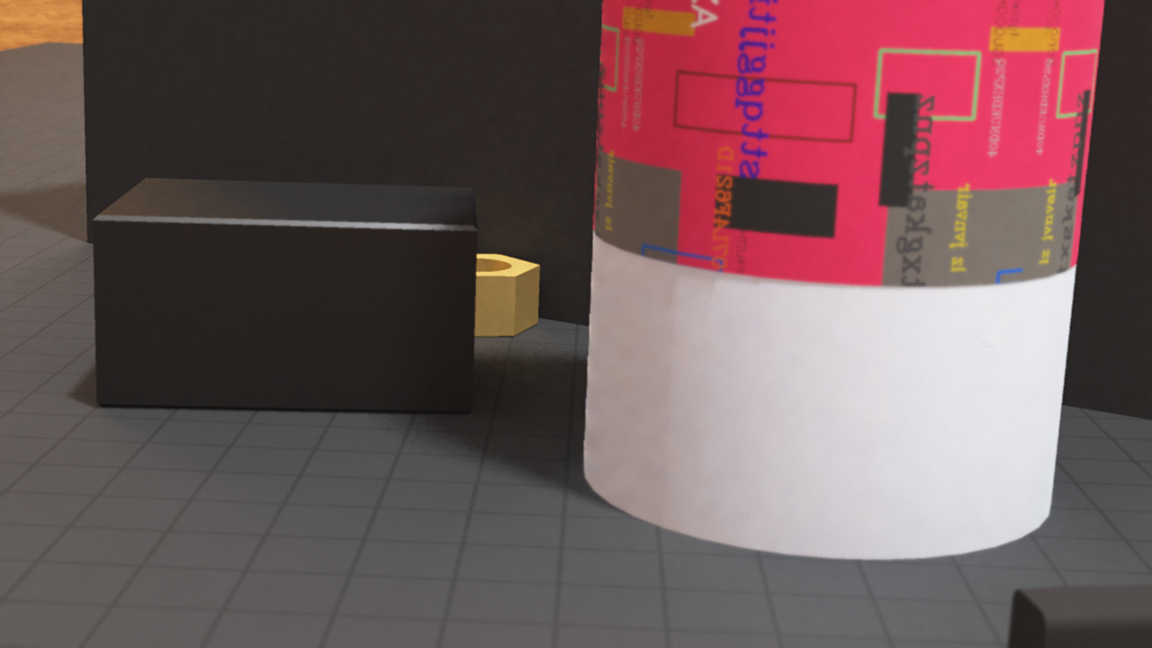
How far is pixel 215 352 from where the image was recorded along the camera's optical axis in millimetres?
306

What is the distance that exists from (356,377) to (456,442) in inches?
1.01

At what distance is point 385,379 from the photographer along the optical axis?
309mm

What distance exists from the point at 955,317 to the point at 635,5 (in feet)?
0.210

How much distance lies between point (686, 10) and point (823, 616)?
8.5 centimetres

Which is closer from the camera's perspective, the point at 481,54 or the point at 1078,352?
the point at 1078,352

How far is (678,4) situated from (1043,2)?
50mm

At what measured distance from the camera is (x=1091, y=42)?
0.815 feet

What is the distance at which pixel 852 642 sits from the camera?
217 mm

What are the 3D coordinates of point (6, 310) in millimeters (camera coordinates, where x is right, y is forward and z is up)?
(-126, 380, 3)

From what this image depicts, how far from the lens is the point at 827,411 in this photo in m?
0.242

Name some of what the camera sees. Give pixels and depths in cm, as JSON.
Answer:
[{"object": "box", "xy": [286, 297], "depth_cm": 30.5}]

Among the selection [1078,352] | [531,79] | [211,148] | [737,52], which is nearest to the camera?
[737,52]

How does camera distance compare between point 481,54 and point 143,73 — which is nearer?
point 481,54

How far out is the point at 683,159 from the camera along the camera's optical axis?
0.244 m

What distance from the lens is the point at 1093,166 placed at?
326 mm

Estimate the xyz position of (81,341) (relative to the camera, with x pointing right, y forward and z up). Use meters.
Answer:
(-0.102, 0.355, -0.004)

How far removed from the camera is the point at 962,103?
0.233 meters
